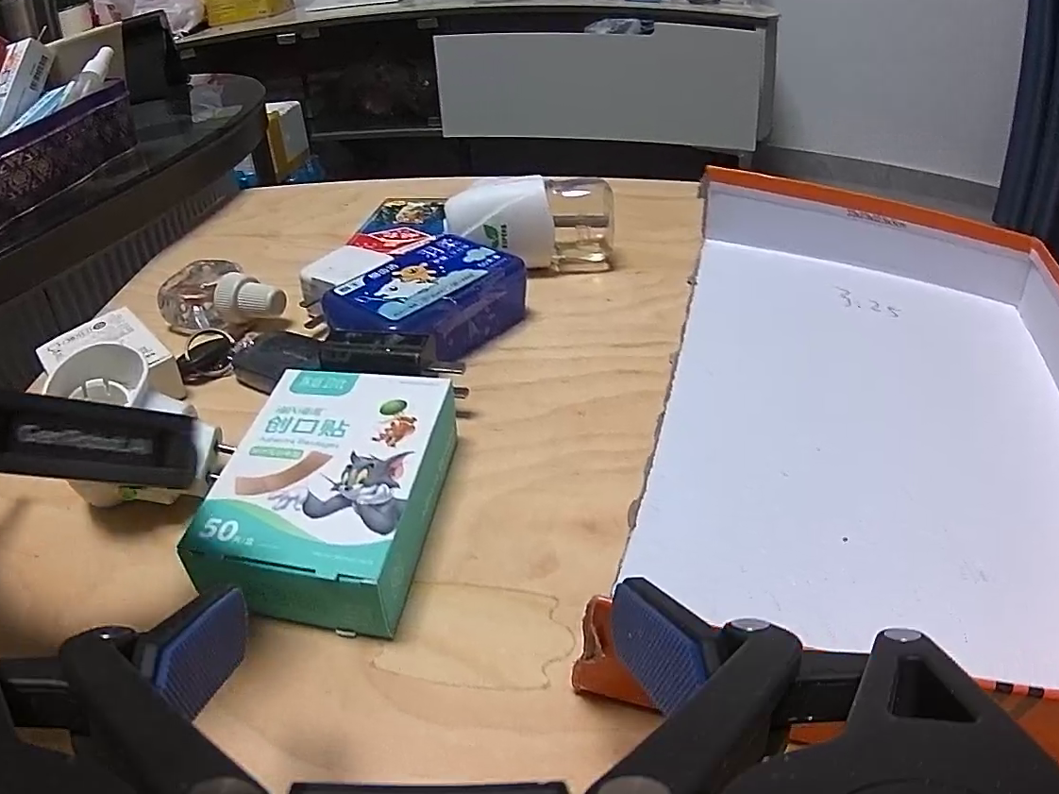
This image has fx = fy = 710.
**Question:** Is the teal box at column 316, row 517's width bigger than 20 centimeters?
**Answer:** No

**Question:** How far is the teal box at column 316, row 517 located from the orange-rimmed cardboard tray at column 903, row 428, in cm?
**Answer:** 22.9 centimeters

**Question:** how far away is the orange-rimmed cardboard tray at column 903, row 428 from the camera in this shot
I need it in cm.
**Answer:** 23.9 centimeters

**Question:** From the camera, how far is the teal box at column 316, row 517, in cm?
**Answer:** 21.6 centimeters

